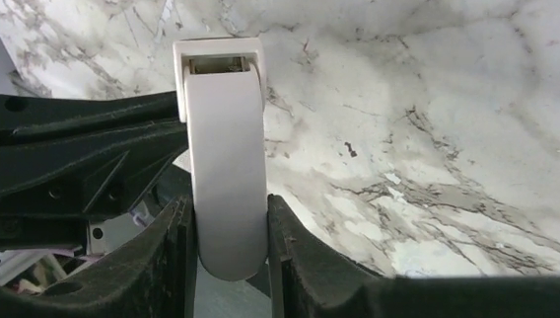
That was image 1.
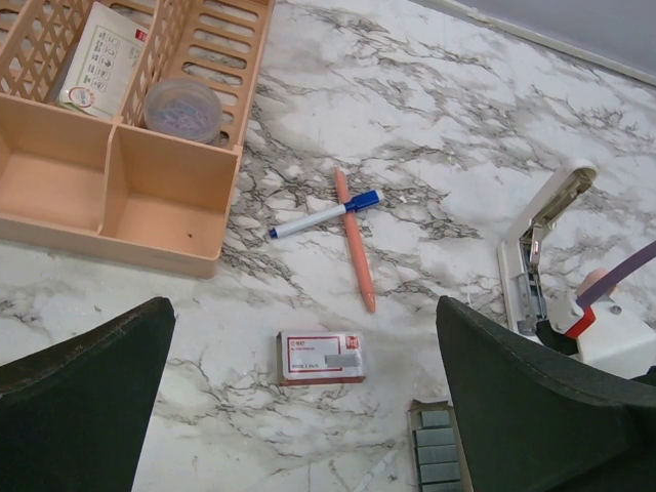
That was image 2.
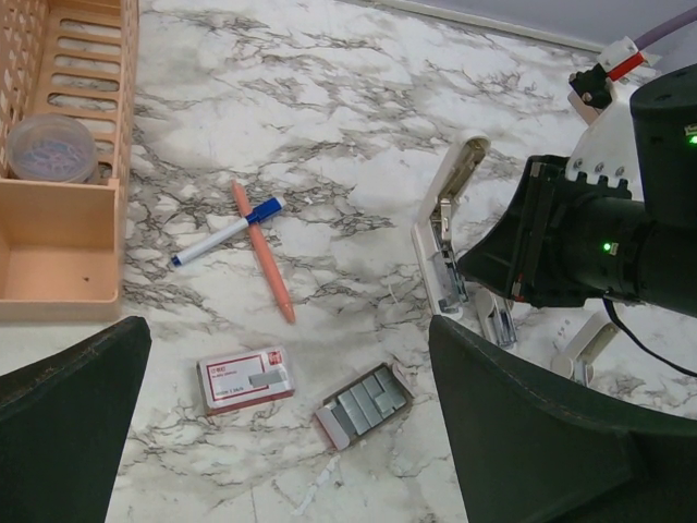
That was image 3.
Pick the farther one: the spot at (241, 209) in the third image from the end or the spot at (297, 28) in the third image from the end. The spot at (297, 28) in the third image from the end
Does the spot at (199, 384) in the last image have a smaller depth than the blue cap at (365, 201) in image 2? Yes
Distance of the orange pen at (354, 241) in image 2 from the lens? 15.7 in
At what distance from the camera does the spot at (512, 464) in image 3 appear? 3.7 in
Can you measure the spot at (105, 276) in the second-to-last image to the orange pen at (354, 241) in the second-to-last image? 8.1 in
